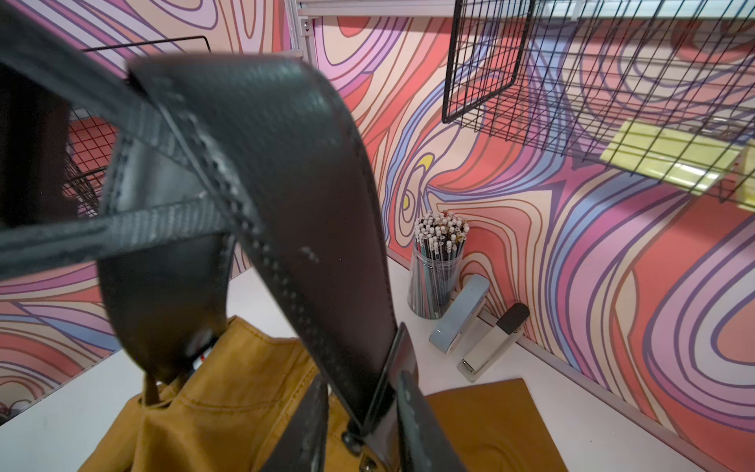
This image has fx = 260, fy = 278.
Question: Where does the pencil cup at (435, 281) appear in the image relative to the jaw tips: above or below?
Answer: Above

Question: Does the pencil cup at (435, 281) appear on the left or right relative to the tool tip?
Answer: Right

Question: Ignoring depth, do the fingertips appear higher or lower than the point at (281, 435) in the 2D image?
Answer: Higher

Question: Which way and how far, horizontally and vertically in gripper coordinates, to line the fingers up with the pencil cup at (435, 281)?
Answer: 119 mm to the right / 184 mm down

